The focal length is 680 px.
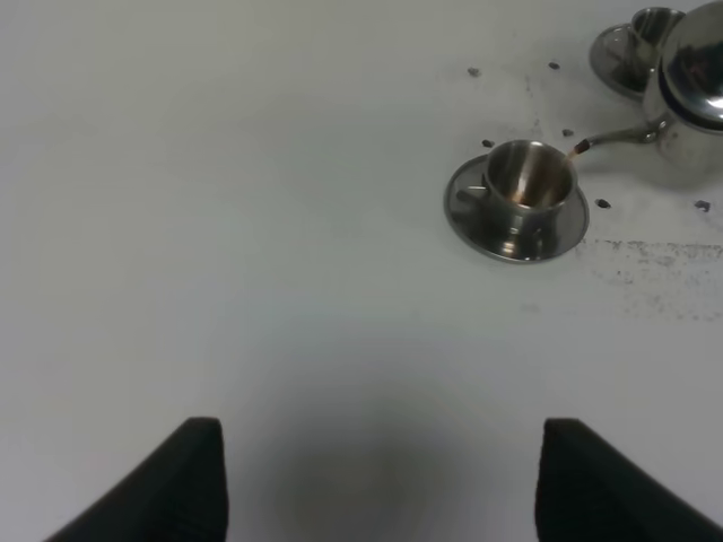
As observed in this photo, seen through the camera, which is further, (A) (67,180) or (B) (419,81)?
(B) (419,81)

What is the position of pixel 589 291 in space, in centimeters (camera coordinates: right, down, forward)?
(13.7, 1.0, 42.7)

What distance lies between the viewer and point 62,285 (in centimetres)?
41.3

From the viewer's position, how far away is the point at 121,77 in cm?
51.4

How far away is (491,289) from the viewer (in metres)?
0.425

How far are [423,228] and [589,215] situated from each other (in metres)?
0.112

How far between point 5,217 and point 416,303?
26.6 centimetres

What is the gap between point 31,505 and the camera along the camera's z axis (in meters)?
0.343

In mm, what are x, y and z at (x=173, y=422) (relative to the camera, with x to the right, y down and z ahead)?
(-104, 79, 369)

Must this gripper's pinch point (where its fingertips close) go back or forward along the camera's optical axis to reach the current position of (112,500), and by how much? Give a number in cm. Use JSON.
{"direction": "back", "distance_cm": 3.3}

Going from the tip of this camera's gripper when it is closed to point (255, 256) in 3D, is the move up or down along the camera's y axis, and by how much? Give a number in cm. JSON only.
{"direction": "up", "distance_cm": 4.2}

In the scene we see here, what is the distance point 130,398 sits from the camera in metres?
0.376

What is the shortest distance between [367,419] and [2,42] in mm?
412

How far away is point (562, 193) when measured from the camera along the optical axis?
1.395 feet

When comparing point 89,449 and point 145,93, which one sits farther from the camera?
point 145,93

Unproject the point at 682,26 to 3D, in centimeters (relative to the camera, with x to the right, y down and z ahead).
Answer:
(17.9, -14.1, 39.3)

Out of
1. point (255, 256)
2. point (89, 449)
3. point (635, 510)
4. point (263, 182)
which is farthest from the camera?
point (263, 182)

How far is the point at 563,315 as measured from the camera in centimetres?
41.7

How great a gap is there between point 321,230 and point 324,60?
6.53 inches

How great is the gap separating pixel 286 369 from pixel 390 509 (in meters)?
0.096

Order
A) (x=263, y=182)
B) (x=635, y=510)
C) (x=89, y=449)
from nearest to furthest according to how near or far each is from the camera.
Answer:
(x=635, y=510), (x=89, y=449), (x=263, y=182)

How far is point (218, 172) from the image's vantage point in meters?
0.468

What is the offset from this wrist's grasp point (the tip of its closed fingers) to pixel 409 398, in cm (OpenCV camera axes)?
(2.0, 3.8, 25.9)

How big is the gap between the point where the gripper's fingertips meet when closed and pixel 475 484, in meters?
0.252

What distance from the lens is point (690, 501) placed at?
357 mm

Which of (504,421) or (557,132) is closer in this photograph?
(504,421)

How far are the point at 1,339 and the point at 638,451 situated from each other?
0.358m
